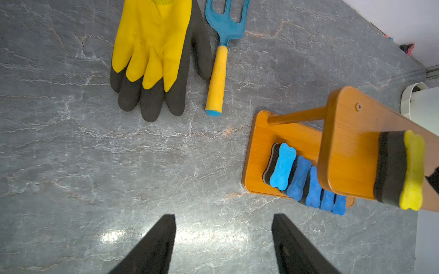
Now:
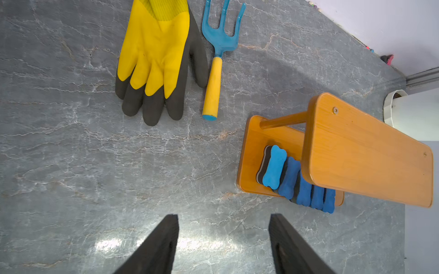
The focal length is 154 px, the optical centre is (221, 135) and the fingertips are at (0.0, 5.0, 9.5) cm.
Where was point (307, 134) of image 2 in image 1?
[325, 134]
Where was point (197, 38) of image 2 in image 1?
[200, 24]
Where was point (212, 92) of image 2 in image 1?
[216, 85]
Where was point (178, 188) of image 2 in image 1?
[180, 188]
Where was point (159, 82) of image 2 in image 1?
[158, 74]
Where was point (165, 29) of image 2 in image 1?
[165, 13]
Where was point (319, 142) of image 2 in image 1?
[339, 143]
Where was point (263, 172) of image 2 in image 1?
[270, 172]
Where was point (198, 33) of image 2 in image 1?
[202, 19]
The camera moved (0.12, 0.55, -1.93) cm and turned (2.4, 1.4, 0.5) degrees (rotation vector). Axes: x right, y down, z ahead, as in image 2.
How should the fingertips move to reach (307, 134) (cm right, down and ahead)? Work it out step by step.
In image 1: (325, 134)
Lens distortion: small
Without the rotation = (325, 134) rotated by (-2.4, -1.4, -0.5) degrees = (320, 140)
Shift in x = 320 - 307 = 13 px
Pixels from centre = 320 - 221 = 99 px
Depth = (focal length * move right - pixels from centre * move ahead) / shift = (154 * 0.12 - 99 * (-1.93)) / 13 = (18.48 - (-191.07)) / 13 = 209.55 / 13 = 16.1 cm
Right of the camera = (x - centre x) * depth / focal length = (307 - 221) * 16.1 / 154 = 9.0 cm
Down from the camera = (y - centre y) * depth / focal length = (134 - 135) * 16.1 / 154 = -0.1 cm
From the fingertips = (right, down, depth) - fingertips = (9.0, -0.1, 16.1) - (0.0, 5.0, 9.5) = (9.0, -5.1, 6.6) cm
If I closed now, would that point be between the fingertips? no
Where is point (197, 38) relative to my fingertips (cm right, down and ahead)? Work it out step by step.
In image 1: (200, 24)
Lens distortion: small
Without the rotation = (200, 24) rotated by (-2.4, -1.4, -0.5) degrees = (196, 33)
Shift in y = 33 - 38 = -5 px, too small to triangulate
Estimated depth: about 24.2 cm
Right of the camera: about -3.7 cm
Down from the camera: about -14.3 cm
From the fingertips = (right, down, depth) - fingertips = (-3.7, -14.3, 24.2) - (0.0, 5.0, 9.5) = (-3.7, -19.3, 14.7) cm
If I closed now, would that point be between the fingertips? no
